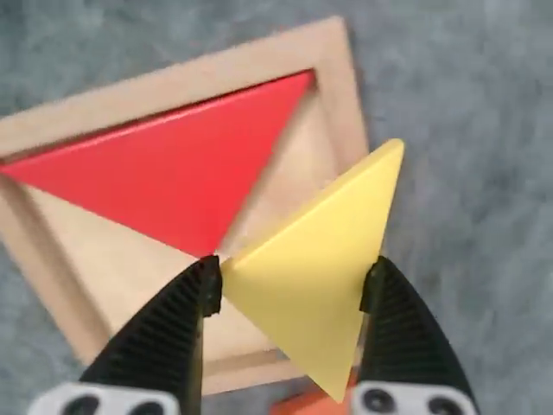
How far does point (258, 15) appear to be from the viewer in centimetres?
10.9

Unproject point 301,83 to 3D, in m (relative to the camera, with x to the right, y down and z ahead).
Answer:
(0.004, -0.035, 0.108)

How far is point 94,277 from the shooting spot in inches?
5.57

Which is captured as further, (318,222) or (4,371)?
(4,371)

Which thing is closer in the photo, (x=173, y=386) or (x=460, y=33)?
(x=173, y=386)

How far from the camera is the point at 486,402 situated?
0.182 meters

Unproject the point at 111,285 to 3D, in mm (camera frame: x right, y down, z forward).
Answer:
(-64, 29, 144)

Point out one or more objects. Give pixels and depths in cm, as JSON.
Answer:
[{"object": "red triangle", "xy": [172, 164], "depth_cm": 11.6}, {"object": "grey carpet", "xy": [484, 104], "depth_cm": 12.3}, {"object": "yellow triangle", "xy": [325, 242], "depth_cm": 11.6}, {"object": "square wooden tray", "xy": [338, 81], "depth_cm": 10.9}]

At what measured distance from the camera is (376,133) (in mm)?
125

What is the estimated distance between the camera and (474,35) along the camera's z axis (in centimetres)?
11.4

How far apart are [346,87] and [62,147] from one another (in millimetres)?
83

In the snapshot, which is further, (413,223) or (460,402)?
(413,223)

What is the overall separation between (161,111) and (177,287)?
0.163 feet

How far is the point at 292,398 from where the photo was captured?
173 mm

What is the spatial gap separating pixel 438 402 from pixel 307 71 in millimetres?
85

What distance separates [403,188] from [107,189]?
0.312 ft

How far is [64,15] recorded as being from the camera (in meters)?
0.107

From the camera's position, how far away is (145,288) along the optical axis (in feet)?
0.476
